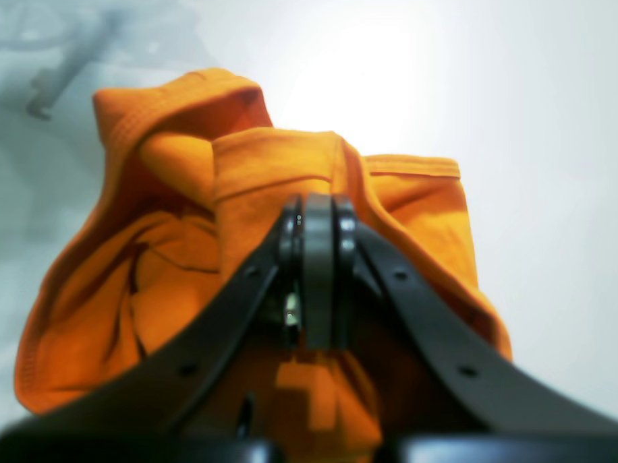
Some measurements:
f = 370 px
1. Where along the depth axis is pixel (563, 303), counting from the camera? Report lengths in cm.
About 21.8 centimeters
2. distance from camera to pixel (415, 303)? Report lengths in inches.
About 2.9 inches
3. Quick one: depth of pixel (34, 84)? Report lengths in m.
About 0.252 meters
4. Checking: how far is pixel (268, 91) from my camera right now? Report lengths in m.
About 0.262 meters
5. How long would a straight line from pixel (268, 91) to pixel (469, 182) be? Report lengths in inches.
About 6.0 inches
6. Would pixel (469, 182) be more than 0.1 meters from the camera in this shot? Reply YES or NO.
YES
